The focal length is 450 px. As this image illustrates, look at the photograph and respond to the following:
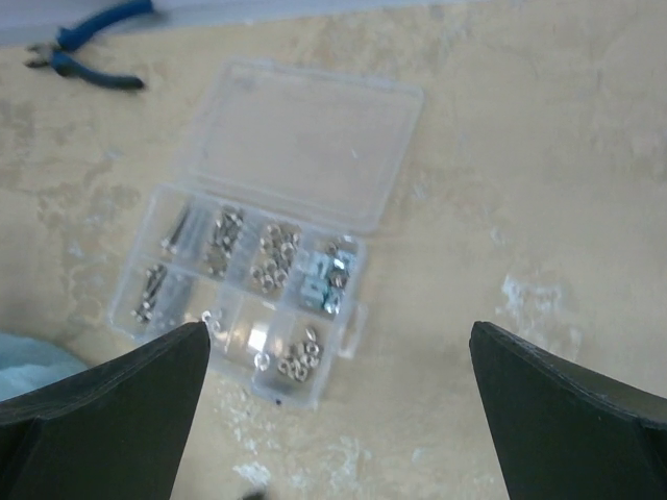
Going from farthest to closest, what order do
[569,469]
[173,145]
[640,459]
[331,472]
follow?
[173,145]
[331,472]
[569,469]
[640,459]

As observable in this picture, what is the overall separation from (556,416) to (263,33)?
1.471ft

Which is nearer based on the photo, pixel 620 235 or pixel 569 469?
pixel 569 469

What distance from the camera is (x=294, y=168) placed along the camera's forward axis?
408 mm

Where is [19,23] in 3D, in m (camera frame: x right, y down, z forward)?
(-0.373, -0.269, 0.543)

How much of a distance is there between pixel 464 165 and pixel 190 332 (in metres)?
0.293

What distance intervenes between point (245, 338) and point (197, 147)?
0.191 meters

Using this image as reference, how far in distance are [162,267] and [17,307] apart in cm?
17.8

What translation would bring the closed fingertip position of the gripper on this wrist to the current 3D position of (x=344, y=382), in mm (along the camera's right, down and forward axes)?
(8, 78, 211)

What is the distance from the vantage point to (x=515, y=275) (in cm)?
34.0

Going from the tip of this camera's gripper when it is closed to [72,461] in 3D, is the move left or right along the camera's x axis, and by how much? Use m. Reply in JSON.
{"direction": "left", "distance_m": 0.045}

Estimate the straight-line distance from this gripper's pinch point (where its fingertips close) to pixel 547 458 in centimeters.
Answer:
7.2

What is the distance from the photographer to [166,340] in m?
0.122

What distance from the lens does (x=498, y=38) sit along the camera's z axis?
14.94 inches

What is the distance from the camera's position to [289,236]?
392 mm

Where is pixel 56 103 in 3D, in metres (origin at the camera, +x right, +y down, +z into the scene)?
(-0.305, -0.161, 0.503)

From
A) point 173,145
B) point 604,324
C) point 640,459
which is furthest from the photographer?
point 173,145

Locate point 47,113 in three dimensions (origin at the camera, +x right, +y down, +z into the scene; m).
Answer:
(-0.316, -0.152, 0.505)

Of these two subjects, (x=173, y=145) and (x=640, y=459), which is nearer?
(x=640, y=459)

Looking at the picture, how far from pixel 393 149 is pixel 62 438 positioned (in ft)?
1.140

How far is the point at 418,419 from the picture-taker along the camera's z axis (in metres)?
0.339

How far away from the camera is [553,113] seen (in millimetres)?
355

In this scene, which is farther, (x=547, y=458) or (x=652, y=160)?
(x=652, y=160)

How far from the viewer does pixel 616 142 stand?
338 millimetres

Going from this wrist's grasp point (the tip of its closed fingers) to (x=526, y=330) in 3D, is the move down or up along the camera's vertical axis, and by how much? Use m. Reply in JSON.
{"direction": "down", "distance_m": 0.032}

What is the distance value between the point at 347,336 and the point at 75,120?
1.245ft

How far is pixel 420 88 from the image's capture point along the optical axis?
1.279ft
